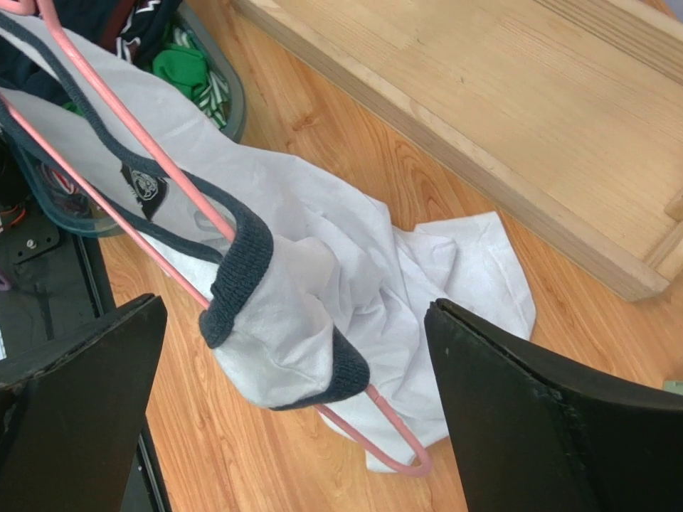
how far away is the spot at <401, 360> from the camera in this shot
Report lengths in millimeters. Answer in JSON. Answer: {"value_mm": 422}
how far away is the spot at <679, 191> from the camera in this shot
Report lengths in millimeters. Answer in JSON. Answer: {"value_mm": 491}
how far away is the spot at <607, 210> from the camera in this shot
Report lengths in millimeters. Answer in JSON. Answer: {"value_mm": 491}
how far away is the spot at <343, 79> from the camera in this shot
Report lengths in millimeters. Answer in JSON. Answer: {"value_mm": 523}
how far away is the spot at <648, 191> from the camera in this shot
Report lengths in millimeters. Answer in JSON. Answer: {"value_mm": 493}
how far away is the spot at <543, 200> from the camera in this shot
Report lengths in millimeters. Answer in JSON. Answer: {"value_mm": 449}
